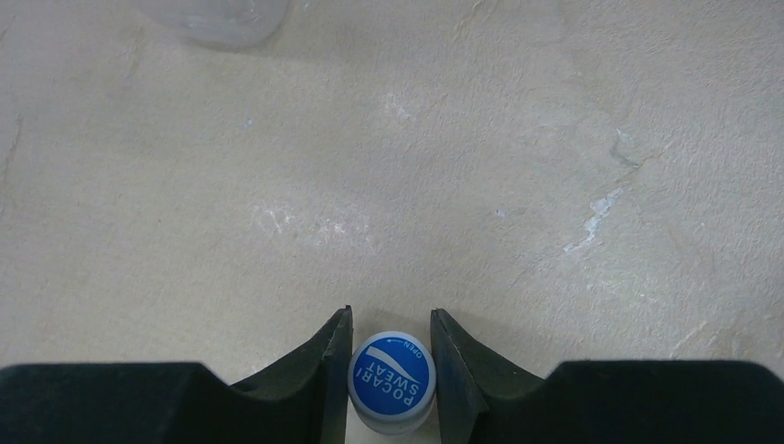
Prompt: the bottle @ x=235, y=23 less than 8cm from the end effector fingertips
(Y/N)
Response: N

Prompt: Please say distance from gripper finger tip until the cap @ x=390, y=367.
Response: 2.2cm

